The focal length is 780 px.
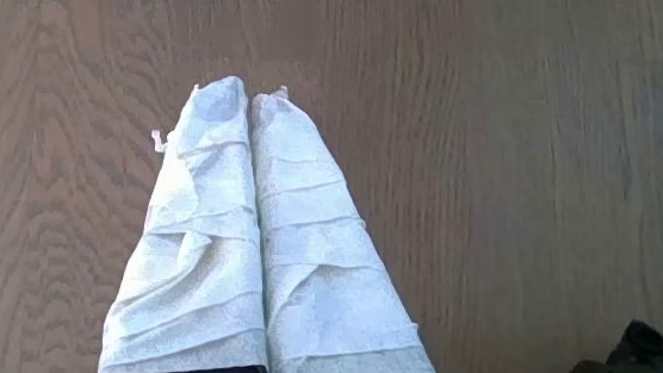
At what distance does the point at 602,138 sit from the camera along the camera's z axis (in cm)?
75.5

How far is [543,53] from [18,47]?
48.5cm

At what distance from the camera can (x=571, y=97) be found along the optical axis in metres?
0.76

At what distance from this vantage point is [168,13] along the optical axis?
0.71 m

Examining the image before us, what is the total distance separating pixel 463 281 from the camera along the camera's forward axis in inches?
28.17

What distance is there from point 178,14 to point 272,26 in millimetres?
89

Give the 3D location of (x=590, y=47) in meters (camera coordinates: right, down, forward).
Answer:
(0.231, -0.130, 0.766)

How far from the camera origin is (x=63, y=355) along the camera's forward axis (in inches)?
25.58

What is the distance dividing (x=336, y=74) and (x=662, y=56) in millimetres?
295

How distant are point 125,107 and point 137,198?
3.37 inches

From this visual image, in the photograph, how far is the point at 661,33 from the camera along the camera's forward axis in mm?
778

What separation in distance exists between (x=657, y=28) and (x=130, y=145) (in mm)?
495

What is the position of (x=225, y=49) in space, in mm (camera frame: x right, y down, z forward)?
(-98, -128, 712)

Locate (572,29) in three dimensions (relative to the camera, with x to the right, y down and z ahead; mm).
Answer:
(216, -147, 766)

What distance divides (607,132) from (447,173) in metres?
0.15

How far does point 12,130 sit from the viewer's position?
0.67 metres

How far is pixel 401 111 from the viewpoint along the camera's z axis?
729 millimetres

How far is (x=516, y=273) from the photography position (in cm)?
72.4
